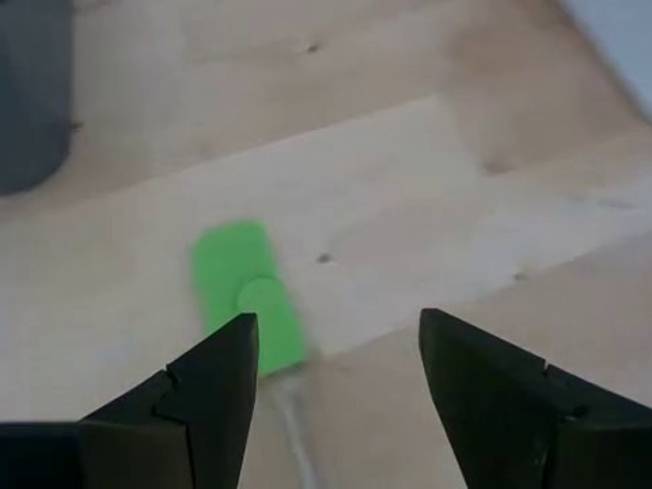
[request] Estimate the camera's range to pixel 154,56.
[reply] approximately 19.0 cm
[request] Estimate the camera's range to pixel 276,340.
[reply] approximately 16.3 cm
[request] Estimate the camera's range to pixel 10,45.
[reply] approximately 14.0 cm
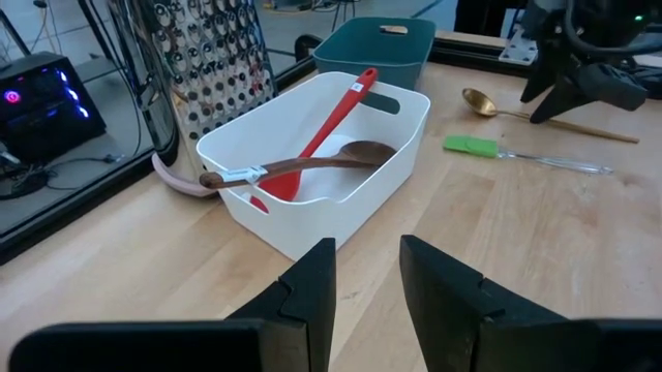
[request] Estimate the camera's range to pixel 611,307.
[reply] approximately 24.1 cm
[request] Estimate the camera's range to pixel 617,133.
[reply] approximately 40.5 cm
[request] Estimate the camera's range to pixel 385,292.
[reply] approximately 26.1 cm
